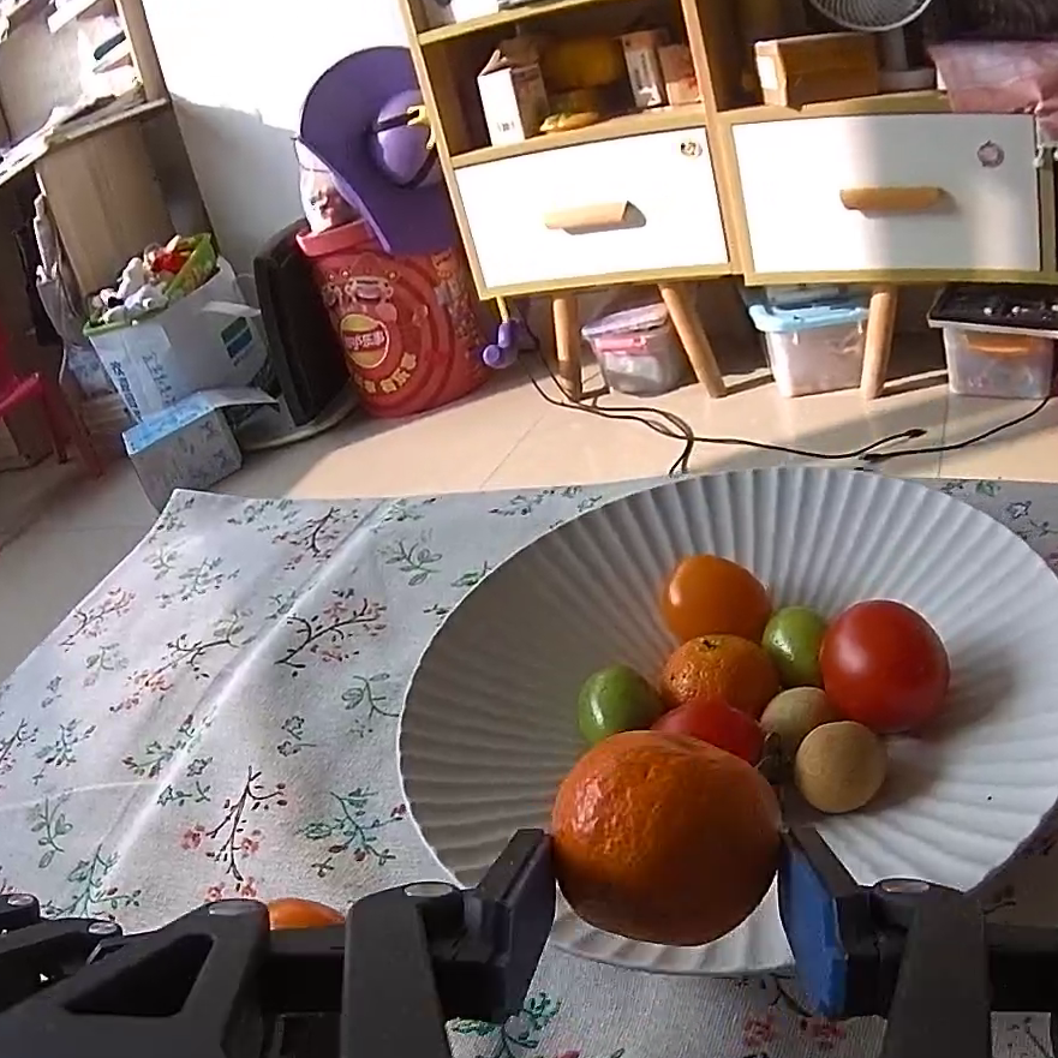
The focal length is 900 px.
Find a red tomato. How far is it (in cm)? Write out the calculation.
Pixel: (882, 657)
Endpoints: (885, 601), (885, 731)
Apparent span = 731 - 601 = 130 px
True span ~ 3.7 cm
Depth = focal length * true span / apparent span = 900 * 3.7 / 130 = 25.6 cm
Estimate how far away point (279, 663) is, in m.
0.361
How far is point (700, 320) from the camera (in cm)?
117.6
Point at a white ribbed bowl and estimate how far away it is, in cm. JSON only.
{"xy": [488, 734], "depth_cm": 27.5}
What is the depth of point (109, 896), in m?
0.282
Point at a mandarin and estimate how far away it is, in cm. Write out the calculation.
Pixel: (661, 825)
Endpoints: (648, 941), (682, 736)
Apparent span = sqrt((682 - 648)**2 + (941 - 736)**2) = 208 px
True span ~ 3.2 cm
Depth = focal length * true span / apparent span = 900 * 3.2 / 208 = 13.8 cm
